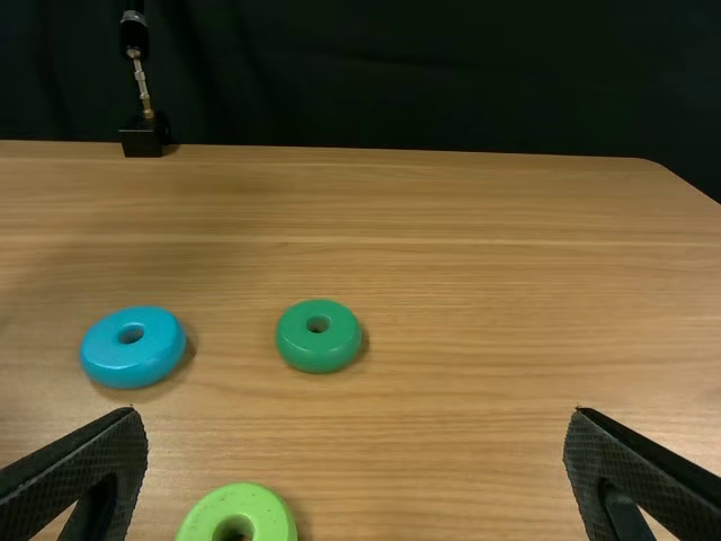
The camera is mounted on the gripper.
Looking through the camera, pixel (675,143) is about 0.675 metres away.
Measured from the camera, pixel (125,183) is 0.491 metres away.
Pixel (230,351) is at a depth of 0.300 metres.
